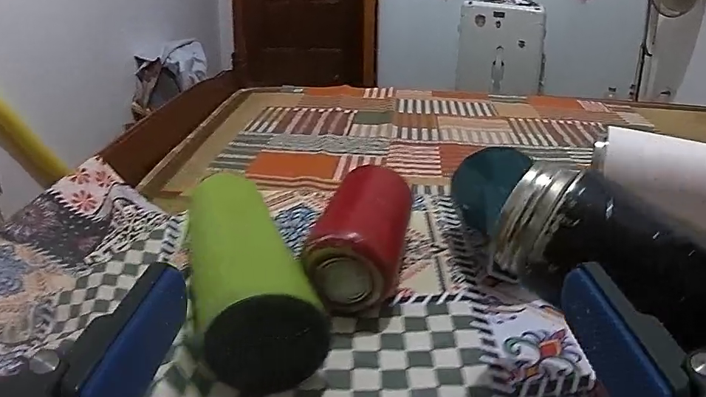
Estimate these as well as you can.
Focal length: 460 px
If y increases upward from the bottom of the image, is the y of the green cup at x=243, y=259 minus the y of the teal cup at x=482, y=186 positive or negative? negative
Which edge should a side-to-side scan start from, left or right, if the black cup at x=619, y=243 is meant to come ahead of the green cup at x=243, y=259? right
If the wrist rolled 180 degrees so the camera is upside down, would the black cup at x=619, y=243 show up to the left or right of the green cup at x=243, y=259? left
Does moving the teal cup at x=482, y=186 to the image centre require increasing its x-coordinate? no
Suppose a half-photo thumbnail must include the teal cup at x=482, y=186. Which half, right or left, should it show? right
